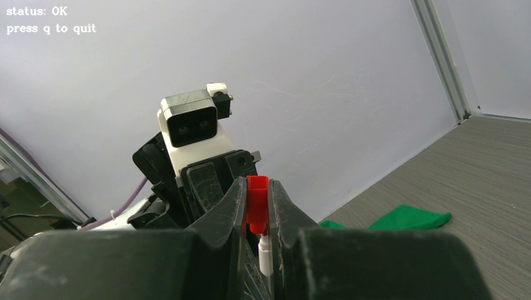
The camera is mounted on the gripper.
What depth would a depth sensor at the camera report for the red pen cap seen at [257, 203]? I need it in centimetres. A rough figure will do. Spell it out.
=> Eleven centimetres.
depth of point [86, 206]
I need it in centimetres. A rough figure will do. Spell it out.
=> Sixty-eight centimetres.
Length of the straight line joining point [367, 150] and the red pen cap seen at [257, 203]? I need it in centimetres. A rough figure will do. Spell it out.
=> Seventy-four centimetres.
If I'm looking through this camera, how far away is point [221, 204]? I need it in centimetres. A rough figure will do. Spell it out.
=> Ten centimetres.
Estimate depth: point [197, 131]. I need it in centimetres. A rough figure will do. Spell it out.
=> Twenty-three centimetres.
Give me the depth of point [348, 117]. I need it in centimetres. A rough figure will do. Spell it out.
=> Seventy-four centimetres.
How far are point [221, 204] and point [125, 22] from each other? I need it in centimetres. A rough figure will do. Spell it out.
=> Sixty-five centimetres.
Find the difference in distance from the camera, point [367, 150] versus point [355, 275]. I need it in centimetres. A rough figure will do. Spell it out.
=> Seventy-five centimetres.
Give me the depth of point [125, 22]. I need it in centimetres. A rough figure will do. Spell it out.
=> Fifty-nine centimetres.
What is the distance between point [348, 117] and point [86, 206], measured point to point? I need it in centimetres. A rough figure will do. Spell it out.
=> Seventy-two centimetres.
